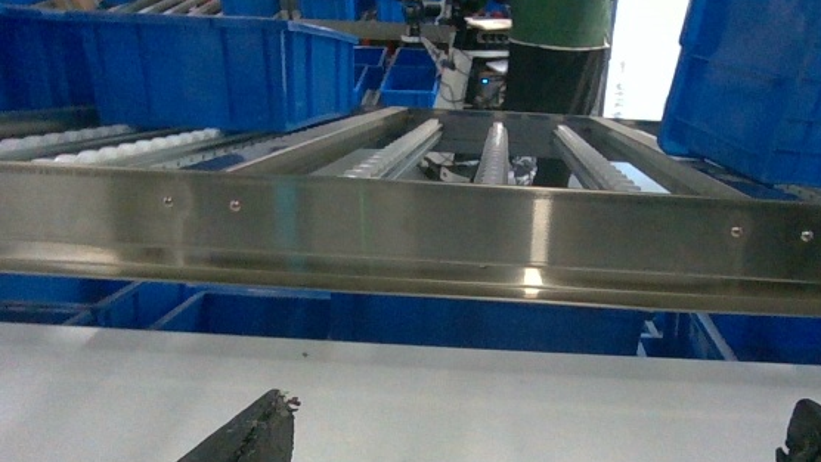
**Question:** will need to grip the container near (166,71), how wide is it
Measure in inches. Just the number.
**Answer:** 6.6

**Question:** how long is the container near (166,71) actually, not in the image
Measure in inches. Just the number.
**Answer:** 18.2

